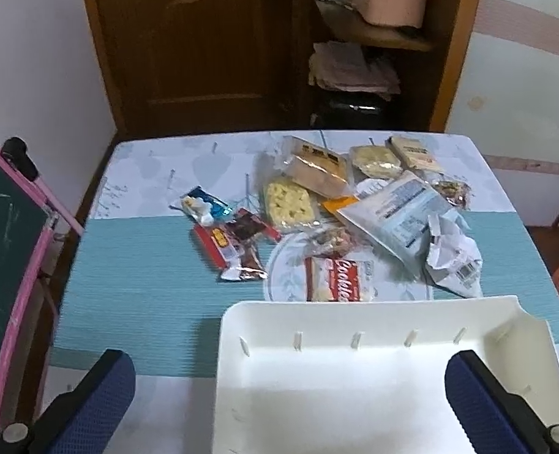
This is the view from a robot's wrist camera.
Could you check which is nearer to the camera, the crumpled white wrapper at (455,256) or the table at (142,274)?
the crumpled white wrapper

Between the table at (142,274) and the surface at (340,182), how far is it (inches)?
approximately 10.6in

What's the camera depth reading for the empty white tray at (375,451) (inches)?
approximately 11.6in

Tell me the distance from the viewpoint to the pale blue bag at (403,213). Use inches.
approximately 17.5in

Could you estimate how far the red-and-white cookie pack at (338,280) is from the camera (inches)?
approximately 16.2in

What's the difference between how far the surface at (43,219) is and how far the surface at (340,182) is from the camera (inches)?
approximately 6.7in

From the camera's point of view, how much farther is the surface at (56,267) than the surface at (351,30) (inches)?
approximately 9.1in

